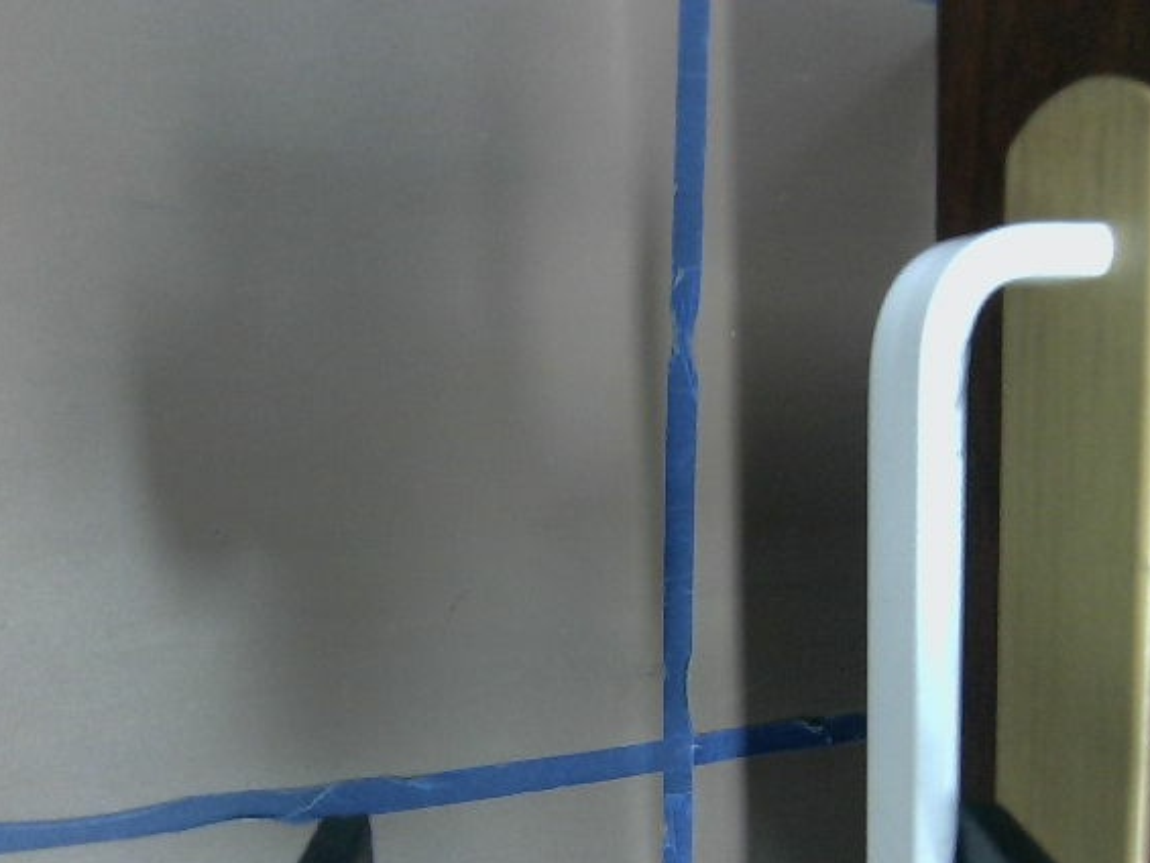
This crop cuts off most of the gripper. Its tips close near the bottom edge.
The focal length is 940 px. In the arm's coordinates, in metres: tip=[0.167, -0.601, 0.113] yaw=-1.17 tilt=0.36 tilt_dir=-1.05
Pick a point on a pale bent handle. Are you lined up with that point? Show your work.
Pale bent handle: at (933, 304)
Going straight down, the gripper lands at: (479, 664)
Gap right in the image ≈ 0.039 m
Gap up in the image ≈ 0.087 m
Image right, in the arm's axes = (cos(yaw), sin(yaw)) = (cos(-1.17), sin(-1.17)) = (0.390, -0.921)
Image up, in the arm's axes = (-sin(yaw), cos(yaw)) = (0.921, 0.390)
Move = gap right × image right + gap up × image up = 0.039 × (0.390, -0.921) + 0.087 × (0.921, 0.390) = (0.095, -0.002) m
Target = tip + move = (0.167, -0.601) + (0.095, -0.002) = (0.262, -0.603) m
Distance to move = √(0.095² + (-0.002)²) = 0.095 m
Lined up (within 0.02 m)? 0.095 ≥ 0.02, so no
